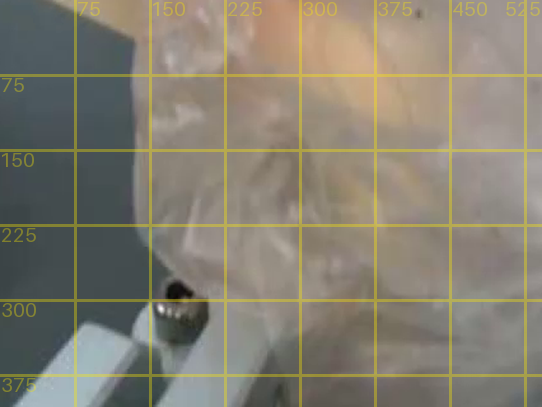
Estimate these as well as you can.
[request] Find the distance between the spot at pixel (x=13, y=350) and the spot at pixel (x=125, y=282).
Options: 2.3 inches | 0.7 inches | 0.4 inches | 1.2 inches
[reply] 2.3 inches
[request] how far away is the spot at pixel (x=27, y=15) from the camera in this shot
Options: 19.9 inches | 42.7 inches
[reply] 19.9 inches
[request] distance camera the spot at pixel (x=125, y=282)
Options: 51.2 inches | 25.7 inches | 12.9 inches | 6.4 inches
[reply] 12.9 inches
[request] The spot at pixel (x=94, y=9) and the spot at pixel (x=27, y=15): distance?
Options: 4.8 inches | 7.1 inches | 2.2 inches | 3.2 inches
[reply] 2.2 inches
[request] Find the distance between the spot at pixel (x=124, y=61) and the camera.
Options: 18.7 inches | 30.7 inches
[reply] 18.7 inches
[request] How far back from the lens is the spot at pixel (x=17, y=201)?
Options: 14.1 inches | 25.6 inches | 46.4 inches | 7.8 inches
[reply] 14.1 inches
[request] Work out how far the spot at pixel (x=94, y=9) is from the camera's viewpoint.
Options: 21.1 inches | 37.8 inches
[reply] 21.1 inches
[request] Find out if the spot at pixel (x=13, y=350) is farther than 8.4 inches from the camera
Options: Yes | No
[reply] Yes
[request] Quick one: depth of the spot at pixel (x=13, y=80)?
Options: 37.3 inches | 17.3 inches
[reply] 17.3 inches
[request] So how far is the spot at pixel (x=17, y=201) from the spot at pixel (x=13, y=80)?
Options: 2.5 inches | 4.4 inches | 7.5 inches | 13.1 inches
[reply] 4.4 inches
